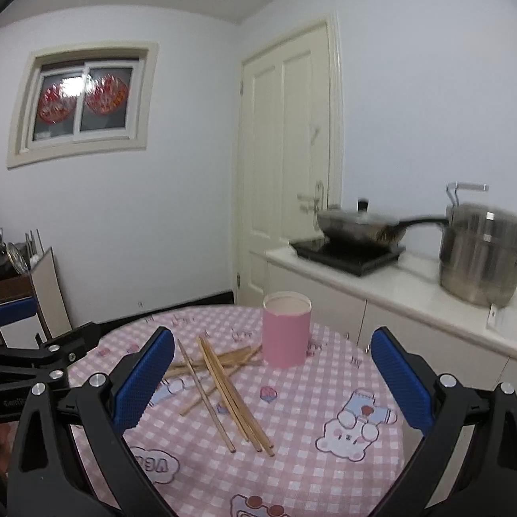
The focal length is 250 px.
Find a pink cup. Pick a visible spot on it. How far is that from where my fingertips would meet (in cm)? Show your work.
Where the fingertips would meet: pixel (273, 327), depth ≈ 12.9 cm
Pink cup: pixel (282, 306), depth ≈ 42.9 cm
Ahead = object depth - fingertip depth = 42.9 - 12.9 = 30.0 cm
Right of the fingertips ≈ 1.8 cm
Down from the fingertips ≈ 4.6 cm
Straight-line distance = √(ahead² + right² + down²) = √(30.0² + 1.8² + 4.6²) = 30.4 cm
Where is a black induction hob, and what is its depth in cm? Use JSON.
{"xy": [359, 261], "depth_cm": 64.2}
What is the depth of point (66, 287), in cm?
119.8
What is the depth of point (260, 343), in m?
0.46
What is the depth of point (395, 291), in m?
0.54
